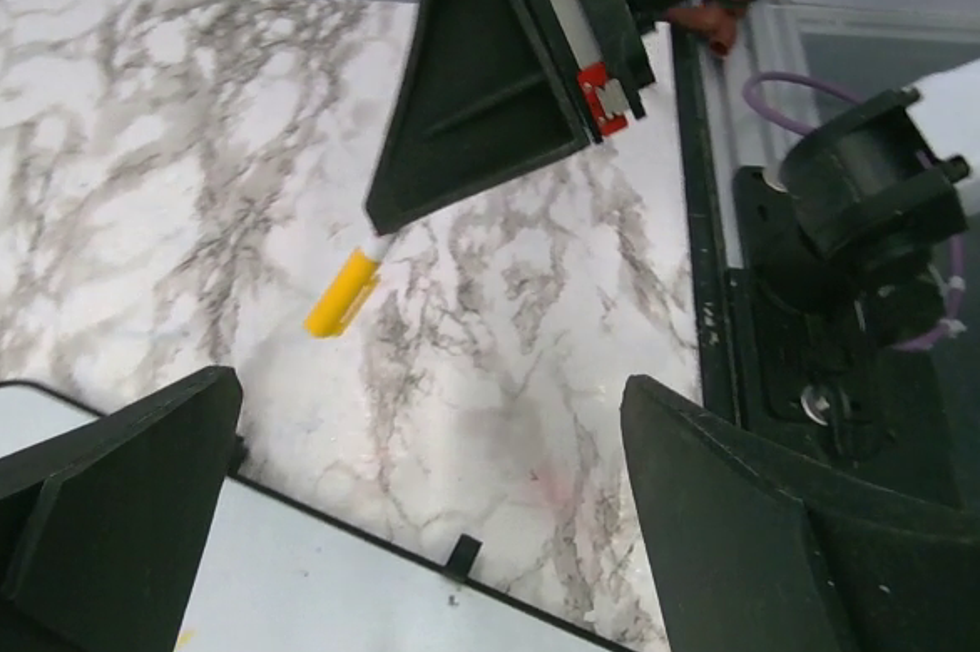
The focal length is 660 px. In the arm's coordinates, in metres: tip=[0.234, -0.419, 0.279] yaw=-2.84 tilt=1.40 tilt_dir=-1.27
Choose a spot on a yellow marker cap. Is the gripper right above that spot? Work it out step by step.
Yellow marker cap: at (350, 290)
Where the gripper would land: (437, 560)
Offset right in the image ≈ -0.031 m
Offset up in the image ≈ 0.071 m
Image right, in the arm's axes = (cos(yaw), sin(yaw)) = (cos(-2.84), sin(-2.84)) = (-0.955, -0.297)
Image up, in the arm's axes = (-sin(yaw), cos(yaw)) = (0.297, -0.955)
Move = offset right × image right + offset up × image up = -0.031 × (-0.955, -0.297) + 0.071 × (0.297, -0.955) = (0.051, -0.059) m
Target = tip + move = (0.234, -0.419) + (0.051, -0.059) = (0.285, -0.478) m
Length of the move = √(0.051² + (-0.059)²) = 0.078 m
Lined up (within 0.02 m)? 0.078 ≥ 0.02, so no
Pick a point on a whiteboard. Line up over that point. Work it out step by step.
Whiteboard: at (305, 612)
Where the gripper would land: (437, 560)
Offset right in the image ≈ -0.063 m
Offset up in the image ≈ -0.028 m
Image right, in the arm's axes = (cos(yaw), sin(yaw)) = (cos(-2.84), sin(-2.84)) = (-0.955, -0.297)
Image up, in the arm's axes = (-sin(yaw), cos(yaw)) = (0.297, -0.955)
Move = offset right × image right + offset up × image up = -0.063 × (-0.955, -0.297) + (-0.028) × (0.297, -0.955) = (0.052, 0.045) m
Target = tip + move = (0.234, -0.419) + (0.052, 0.045) = (0.286, -0.374) m
Length of the move = √(0.052² + 0.045²) = 0.069 m
Lined up to begin with (within 0.02 m)? 0.069 ≥ 0.02, so no
